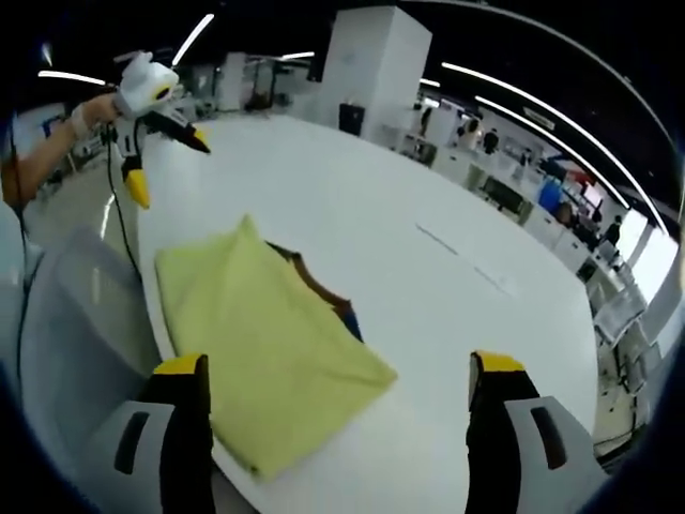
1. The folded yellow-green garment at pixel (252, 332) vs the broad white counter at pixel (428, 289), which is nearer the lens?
That's the folded yellow-green garment.
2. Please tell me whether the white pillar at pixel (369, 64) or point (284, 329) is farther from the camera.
The white pillar at pixel (369, 64) is farther.
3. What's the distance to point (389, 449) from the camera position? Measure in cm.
It's about 17.3 cm away.
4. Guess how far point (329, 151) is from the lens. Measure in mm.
897 mm or so.
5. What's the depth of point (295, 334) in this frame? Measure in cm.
26.7 cm, roughly.
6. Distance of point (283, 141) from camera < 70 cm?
No.
